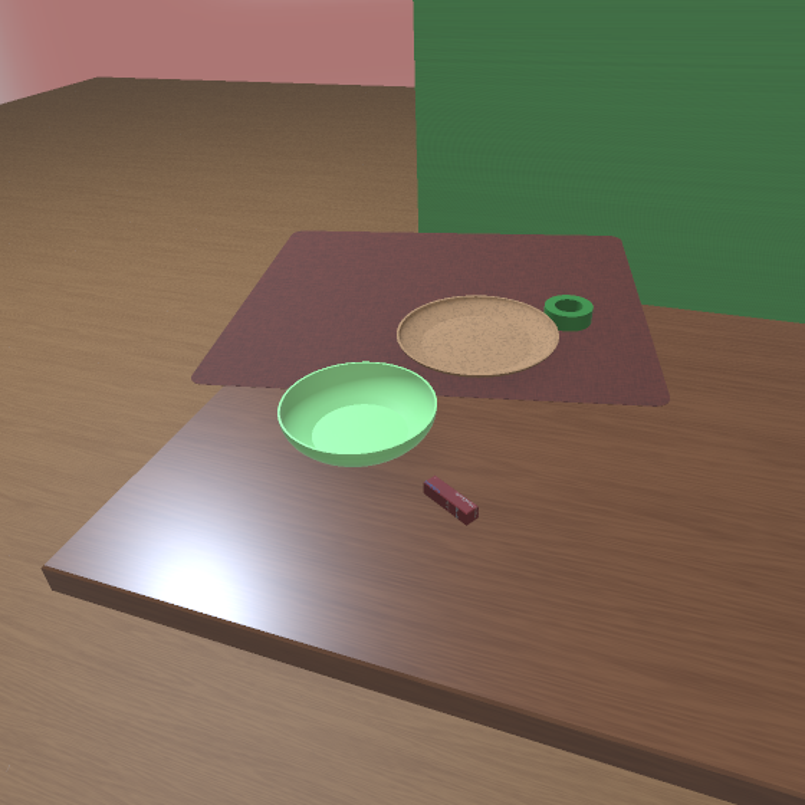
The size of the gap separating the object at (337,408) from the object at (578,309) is 21.7 cm.
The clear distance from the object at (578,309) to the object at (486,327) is 0.5 cm.
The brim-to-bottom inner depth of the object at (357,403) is 3.2 cm.
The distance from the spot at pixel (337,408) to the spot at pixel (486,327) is 22.5 cm.
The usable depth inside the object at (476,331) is 1.4 cm.
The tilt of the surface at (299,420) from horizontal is 40 degrees.
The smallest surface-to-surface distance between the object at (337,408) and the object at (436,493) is 3.1 cm.
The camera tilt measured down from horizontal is 35 degrees.
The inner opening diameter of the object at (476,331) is 17.2 cm.
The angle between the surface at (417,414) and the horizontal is 38 degrees.
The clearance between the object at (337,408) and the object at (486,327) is 4.6 cm.
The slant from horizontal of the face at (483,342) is 0 degrees.
